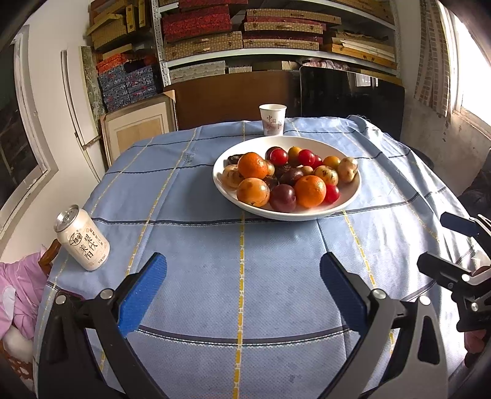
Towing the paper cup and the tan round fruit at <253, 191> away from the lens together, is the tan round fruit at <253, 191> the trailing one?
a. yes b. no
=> a
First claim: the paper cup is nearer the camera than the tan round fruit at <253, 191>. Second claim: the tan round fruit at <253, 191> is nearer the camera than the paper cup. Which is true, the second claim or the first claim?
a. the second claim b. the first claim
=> a
